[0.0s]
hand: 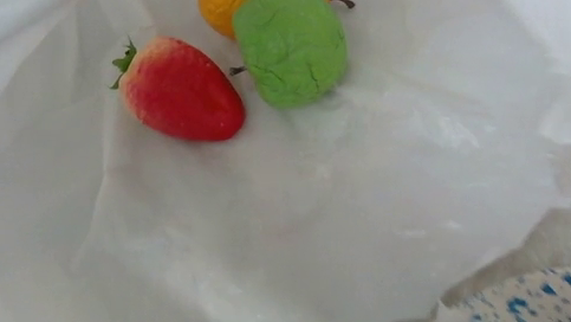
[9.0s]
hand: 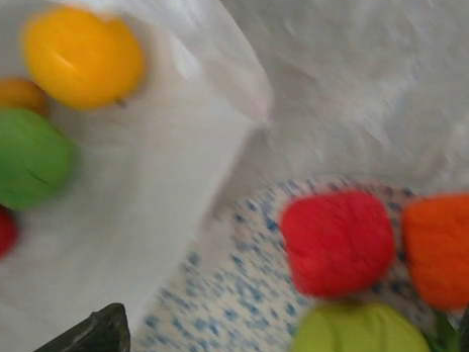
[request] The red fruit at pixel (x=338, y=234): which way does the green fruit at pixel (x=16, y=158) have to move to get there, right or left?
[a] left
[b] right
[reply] [b]
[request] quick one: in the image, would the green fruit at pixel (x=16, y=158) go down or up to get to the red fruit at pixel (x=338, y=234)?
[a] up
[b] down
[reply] [b]
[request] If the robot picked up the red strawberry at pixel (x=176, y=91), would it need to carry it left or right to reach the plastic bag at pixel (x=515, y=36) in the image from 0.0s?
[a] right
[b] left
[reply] [a]
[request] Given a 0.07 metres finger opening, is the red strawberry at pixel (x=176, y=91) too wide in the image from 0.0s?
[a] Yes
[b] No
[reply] [b]
